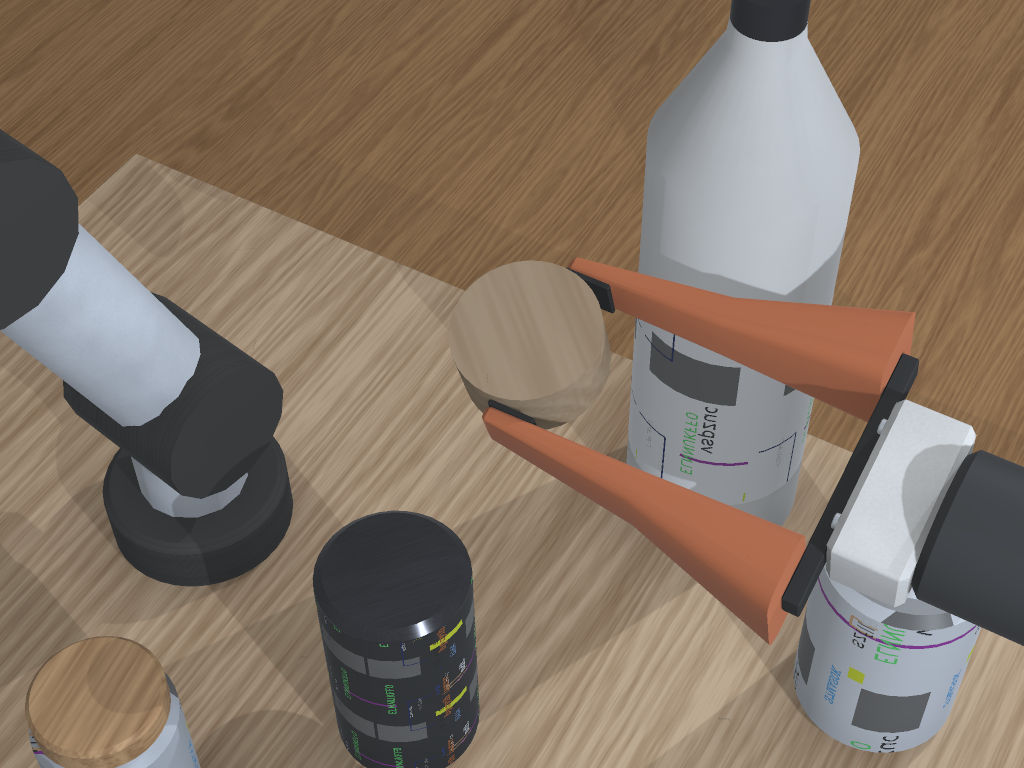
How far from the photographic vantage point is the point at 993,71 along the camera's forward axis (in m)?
2.035

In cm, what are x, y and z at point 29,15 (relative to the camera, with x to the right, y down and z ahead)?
(-61.3, -46.8, 213.1)

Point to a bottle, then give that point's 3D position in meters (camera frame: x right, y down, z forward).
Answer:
[739, 233], at (0.092, -0.061, 0.678)

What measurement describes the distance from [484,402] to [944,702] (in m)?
0.312

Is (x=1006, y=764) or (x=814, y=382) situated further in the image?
(x=1006, y=764)

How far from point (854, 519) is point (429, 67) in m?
1.623

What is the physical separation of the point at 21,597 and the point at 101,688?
163 mm

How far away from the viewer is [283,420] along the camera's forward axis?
0.904 meters

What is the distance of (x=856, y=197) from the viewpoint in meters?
1.891

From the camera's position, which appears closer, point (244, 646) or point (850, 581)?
point (850, 581)

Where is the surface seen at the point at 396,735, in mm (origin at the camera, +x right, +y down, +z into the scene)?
(-50, 153, 730)

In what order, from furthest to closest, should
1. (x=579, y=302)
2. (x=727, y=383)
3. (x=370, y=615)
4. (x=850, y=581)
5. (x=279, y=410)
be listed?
(x=279, y=410)
(x=727, y=383)
(x=370, y=615)
(x=579, y=302)
(x=850, y=581)

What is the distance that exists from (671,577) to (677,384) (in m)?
0.122

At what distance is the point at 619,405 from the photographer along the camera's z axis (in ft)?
2.981

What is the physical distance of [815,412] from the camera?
1.685 m

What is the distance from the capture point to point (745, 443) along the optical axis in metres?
0.779

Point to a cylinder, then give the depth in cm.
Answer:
(531,342), 54.3 cm

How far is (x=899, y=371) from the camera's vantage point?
0.527 metres

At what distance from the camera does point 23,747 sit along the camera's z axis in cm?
77.7
